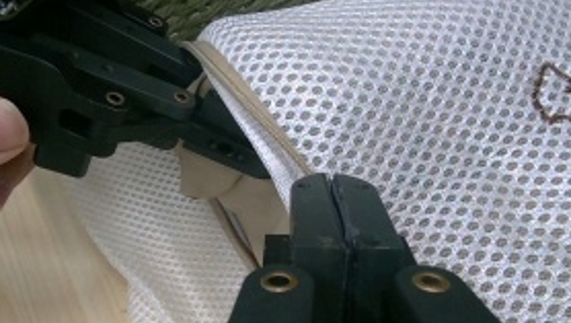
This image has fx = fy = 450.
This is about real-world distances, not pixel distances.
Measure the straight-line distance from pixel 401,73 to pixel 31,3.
About 0.117 meters
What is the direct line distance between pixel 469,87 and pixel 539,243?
About 0.060 meters
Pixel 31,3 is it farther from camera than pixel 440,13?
No
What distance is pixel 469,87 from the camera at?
About 0.162 meters
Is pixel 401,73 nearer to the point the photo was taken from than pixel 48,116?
No
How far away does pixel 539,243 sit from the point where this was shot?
About 0.135 meters
